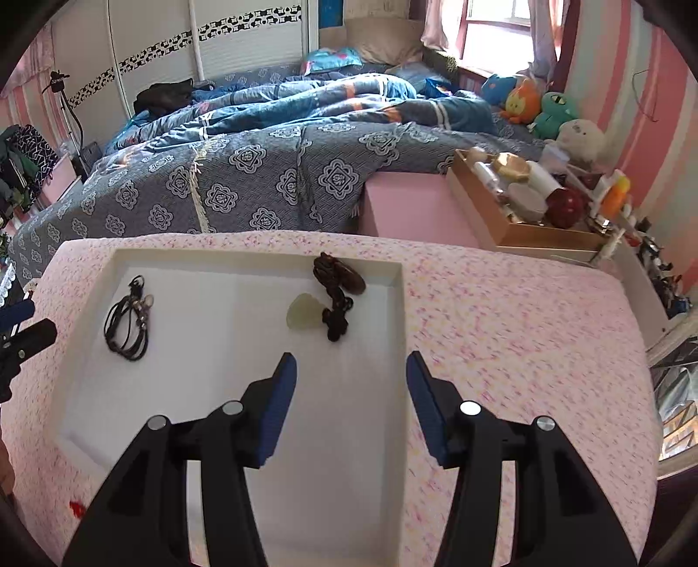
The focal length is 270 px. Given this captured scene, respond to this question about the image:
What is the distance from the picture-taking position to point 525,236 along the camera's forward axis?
34.2 cm

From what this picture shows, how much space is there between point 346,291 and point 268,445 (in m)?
0.169

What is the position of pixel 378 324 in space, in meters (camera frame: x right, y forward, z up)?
(0.024, 0.224, -0.032)

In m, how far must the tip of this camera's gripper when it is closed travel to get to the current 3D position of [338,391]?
0.075

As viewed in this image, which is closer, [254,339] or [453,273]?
[254,339]

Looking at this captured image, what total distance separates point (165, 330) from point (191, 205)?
445 millimetres

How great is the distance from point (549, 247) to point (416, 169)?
31.5 centimetres

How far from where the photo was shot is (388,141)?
19.32 inches

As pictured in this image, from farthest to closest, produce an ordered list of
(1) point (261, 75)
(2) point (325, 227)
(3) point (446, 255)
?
(1) point (261, 75), (2) point (325, 227), (3) point (446, 255)

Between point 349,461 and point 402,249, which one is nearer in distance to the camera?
point 349,461

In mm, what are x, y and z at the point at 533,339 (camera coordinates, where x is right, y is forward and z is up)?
(181, 216, -52)

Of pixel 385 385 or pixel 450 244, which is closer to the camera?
pixel 385 385

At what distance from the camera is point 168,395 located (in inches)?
6.94

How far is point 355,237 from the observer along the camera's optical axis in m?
0.290

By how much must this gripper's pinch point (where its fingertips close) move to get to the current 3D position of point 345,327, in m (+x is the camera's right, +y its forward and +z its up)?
(-0.005, 0.079, 0.004)

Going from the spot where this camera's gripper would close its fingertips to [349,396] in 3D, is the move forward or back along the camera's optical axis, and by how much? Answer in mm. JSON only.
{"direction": "forward", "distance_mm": 60}

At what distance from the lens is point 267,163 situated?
0.498 meters

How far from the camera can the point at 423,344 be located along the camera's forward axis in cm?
21.7

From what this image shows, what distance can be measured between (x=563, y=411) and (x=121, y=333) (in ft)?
1.468

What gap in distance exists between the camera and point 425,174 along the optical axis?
532 millimetres

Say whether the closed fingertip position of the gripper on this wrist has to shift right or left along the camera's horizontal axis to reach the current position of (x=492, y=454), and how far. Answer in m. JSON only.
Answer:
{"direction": "right", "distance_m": 0.037}

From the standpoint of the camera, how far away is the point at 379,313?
0.230 meters

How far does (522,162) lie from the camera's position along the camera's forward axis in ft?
1.260

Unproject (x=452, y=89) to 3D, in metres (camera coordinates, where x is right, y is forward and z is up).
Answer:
(0.641, 1.259, 1.232)

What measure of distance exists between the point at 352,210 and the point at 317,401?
0.433 metres

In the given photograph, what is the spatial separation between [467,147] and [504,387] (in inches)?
20.46

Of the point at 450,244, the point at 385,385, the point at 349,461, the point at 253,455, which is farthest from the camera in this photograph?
the point at 450,244
